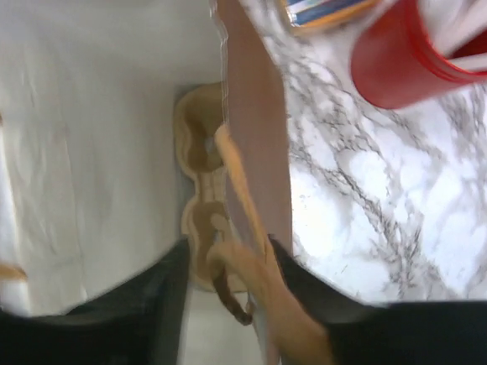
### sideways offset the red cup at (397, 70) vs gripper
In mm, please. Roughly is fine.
right: 149 millimeters

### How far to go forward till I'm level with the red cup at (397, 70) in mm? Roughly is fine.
202 millimeters

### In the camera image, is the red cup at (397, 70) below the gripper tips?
no

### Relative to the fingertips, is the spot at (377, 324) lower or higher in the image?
lower

